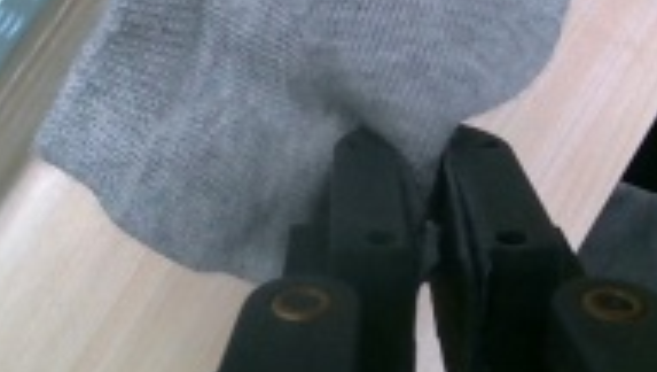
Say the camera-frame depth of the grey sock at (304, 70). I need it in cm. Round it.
11 centimetres.
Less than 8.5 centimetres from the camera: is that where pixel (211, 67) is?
No.
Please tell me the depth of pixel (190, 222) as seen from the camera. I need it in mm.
126 millimetres.
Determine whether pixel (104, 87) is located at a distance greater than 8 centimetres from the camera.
Yes.
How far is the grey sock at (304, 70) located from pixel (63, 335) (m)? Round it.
0.19 metres.
